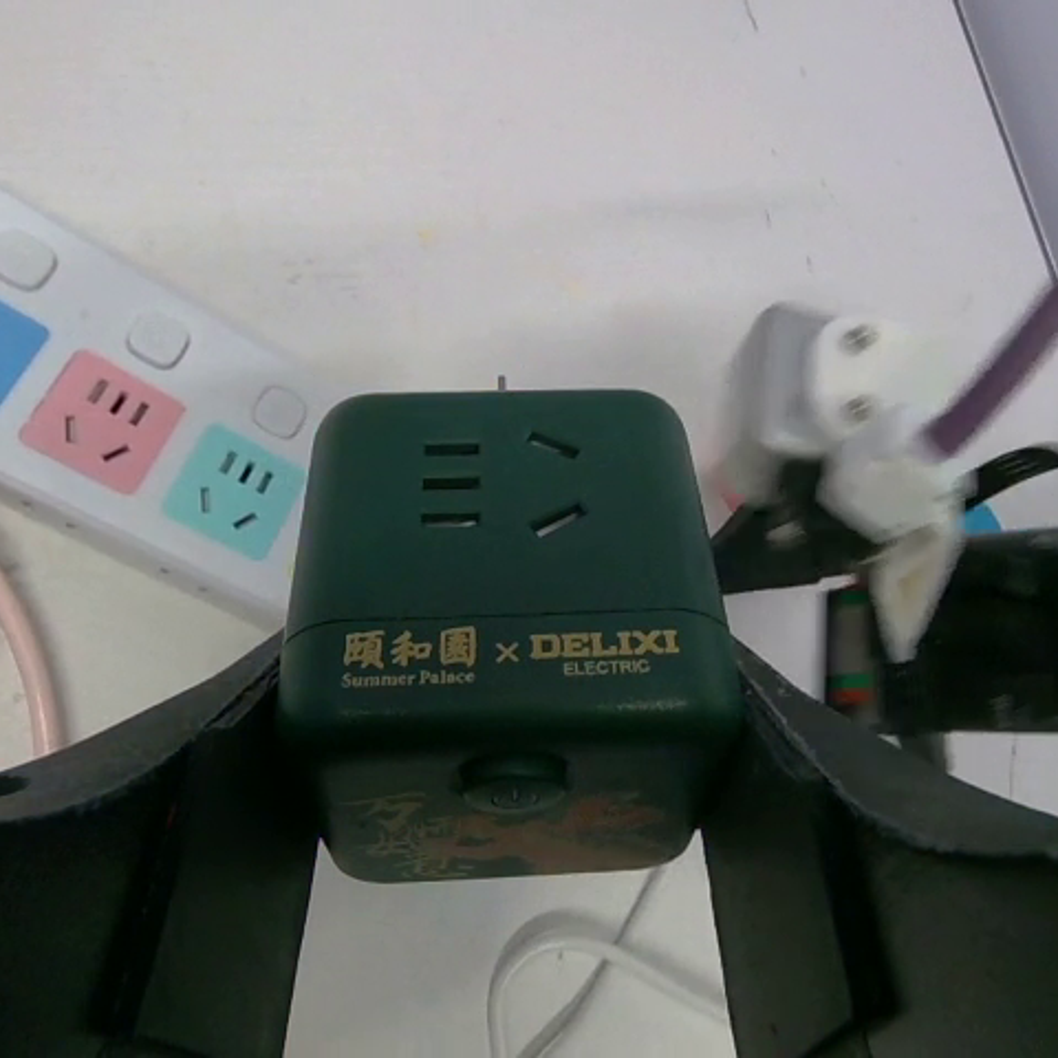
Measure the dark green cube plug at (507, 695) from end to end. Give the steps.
Real span ≈ 7.1 cm
Edge pixels: (501, 392), (512, 873)
Span in pixels = √((512 − 501)² + (873 − 392)²) = 481 px
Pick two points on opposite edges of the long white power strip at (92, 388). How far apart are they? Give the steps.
Real span ≈ 8.0 cm
Edge pixels: (33, 513), (145, 278)
Span in pixels = √((145 − 33)² + (513 − 278)²) = 260 px
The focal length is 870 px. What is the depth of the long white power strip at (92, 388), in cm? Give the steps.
Depth = focal length × real span ÷ span in pixels = 870 × 8.0 ÷ 260 = 26.8 cm
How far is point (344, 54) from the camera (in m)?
0.355
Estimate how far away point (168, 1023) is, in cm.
8.3
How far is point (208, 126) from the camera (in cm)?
31.8
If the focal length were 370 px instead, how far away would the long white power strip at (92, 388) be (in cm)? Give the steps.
Depth = focal length × real span ÷ span in pixels = 370 × 8.0 ÷ 260 = 11.4 cm
